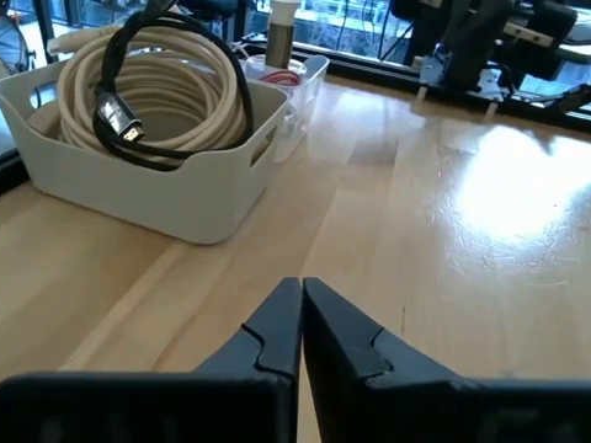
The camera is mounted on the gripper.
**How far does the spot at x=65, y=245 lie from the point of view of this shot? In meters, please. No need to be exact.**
0.27 m

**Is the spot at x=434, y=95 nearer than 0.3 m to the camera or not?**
no

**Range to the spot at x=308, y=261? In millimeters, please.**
297 mm

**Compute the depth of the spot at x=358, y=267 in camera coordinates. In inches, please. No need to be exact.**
12 in

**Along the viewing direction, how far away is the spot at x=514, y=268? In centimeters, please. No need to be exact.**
33 cm

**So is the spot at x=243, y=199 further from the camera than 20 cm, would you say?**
yes

